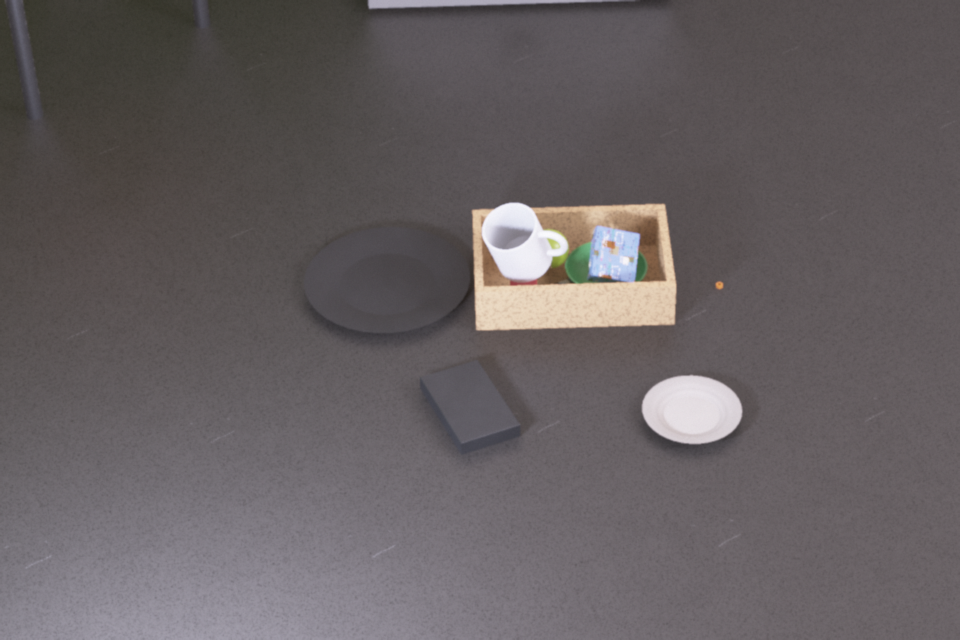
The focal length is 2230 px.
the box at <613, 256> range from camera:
11.1 feet.
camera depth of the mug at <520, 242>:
11.2 feet.
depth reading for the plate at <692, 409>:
10.6 feet.
